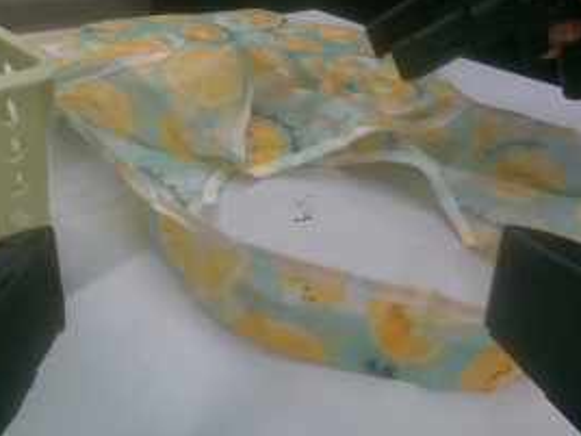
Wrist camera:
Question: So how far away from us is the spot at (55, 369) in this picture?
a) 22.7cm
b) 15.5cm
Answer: b) 15.5cm

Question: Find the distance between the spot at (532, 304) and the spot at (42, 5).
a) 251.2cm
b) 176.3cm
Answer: b) 176.3cm

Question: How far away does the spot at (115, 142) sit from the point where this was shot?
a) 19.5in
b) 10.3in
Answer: b) 10.3in

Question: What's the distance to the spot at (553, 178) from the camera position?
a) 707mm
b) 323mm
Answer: b) 323mm

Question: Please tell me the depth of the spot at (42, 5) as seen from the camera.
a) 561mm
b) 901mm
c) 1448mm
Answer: c) 1448mm

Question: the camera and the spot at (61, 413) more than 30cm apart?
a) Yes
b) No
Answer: b) No

